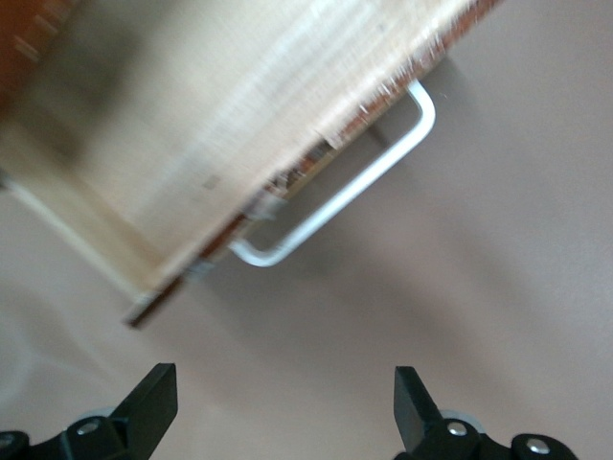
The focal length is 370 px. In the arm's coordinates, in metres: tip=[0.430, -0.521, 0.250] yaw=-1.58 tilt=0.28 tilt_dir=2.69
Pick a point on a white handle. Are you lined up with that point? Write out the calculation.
White handle: pixel (259, 258)
Where the gripper would land: (328, 211)
Error right in the image ≈ -0.041 m
Error up in the image ≈ 0.005 m (measured in the arm's xy plane; from this camera angle, the point appears below the landing spot)
Image right, in the arm's axes = (cos(yaw), sin(yaw)) = (cos(-1.58), sin(-1.58)) = (-0.009, -1.000)
Image up, in the arm's axes = (-sin(yaw), cos(yaw)) = (1.000, -0.009)
Move = error right × image right + error up × image up = -0.041 × (-0.009, -1.000) + 0.005 × (1.000, -0.009) = (0.005, 0.041) m
New position = tip + move = (0.430, -0.521) + (0.005, 0.041) = (0.435, -0.480) m
Distance to move = √(0.005² + 0.041²) = 0.041 m
Lined up (within 0.02 m)? 0.041 ≥ 0.02, so no
